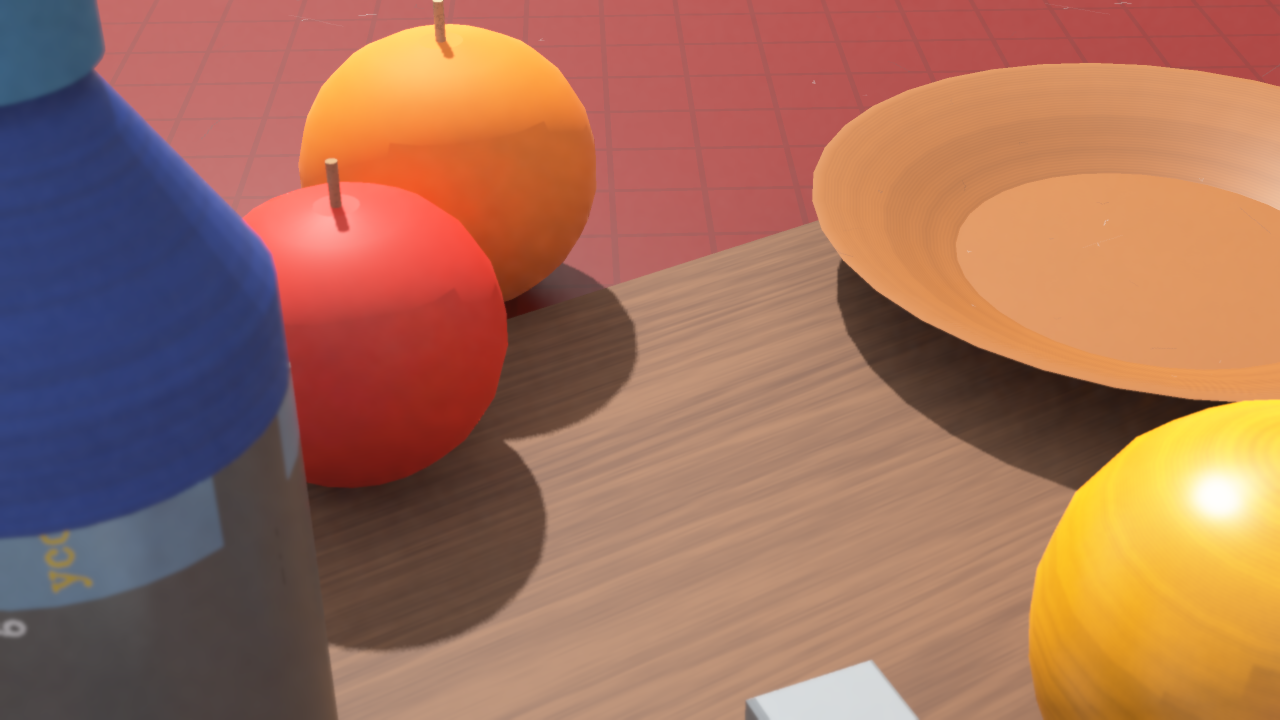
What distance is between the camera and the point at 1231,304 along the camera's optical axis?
428 mm

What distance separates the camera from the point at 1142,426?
39.0 cm

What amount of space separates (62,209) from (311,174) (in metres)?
0.203

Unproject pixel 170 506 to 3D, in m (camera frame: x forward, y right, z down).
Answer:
(0.217, -0.060, 0.019)

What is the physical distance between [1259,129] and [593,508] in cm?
24.8

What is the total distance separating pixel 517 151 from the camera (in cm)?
39.4

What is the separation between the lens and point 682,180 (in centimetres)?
49.5

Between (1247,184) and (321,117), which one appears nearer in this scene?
(321,117)

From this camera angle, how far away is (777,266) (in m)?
0.452

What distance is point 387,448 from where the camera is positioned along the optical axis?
344mm

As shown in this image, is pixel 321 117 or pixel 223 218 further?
pixel 321 117

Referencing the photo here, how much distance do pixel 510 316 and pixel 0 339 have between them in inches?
9.23

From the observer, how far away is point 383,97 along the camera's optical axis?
0.393 m

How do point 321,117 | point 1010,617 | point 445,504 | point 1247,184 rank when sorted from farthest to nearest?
point 1247,184 > point 321,117 > point 445,504 > point 1010,617

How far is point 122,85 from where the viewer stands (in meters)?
0.552

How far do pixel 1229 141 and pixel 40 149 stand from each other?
0.378 meters

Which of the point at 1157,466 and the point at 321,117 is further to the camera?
the point at 321,117

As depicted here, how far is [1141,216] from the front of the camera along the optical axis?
46.7 cm

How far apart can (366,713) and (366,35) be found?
330 mm

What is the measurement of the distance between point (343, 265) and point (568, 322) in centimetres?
10.2

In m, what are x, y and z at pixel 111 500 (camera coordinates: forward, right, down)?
(0.211, -0.066, 0.018)

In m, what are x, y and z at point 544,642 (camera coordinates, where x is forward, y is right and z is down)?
(0.329, -0.019, 0.055)

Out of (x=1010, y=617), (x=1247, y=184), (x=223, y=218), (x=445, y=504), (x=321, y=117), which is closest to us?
(x=223, y=218)
